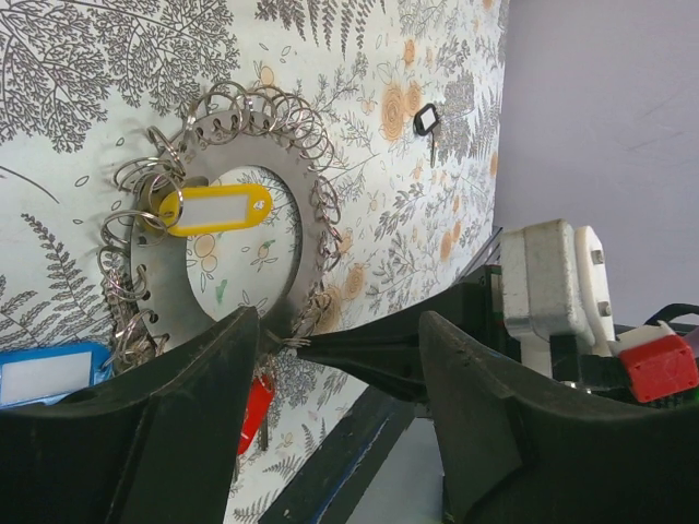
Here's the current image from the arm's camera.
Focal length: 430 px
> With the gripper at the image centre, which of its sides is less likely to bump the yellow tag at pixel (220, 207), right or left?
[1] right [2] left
1
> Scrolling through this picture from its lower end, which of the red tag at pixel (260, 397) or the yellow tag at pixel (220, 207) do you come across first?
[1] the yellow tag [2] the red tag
2
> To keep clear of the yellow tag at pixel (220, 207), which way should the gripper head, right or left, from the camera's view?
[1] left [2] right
2
